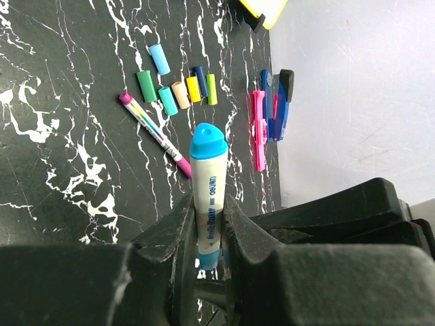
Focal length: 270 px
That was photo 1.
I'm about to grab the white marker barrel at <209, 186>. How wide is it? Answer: roughly 1.3 centimeters
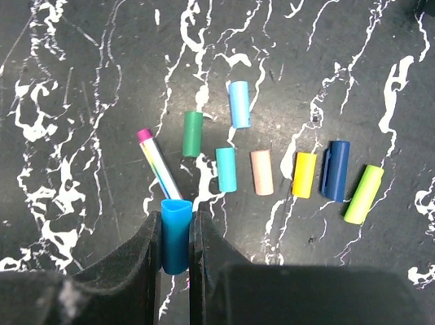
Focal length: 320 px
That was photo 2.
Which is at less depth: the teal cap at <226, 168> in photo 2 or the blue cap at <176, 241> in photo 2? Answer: the blue cap
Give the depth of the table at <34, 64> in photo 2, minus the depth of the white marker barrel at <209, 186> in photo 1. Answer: 11.8 centimeters
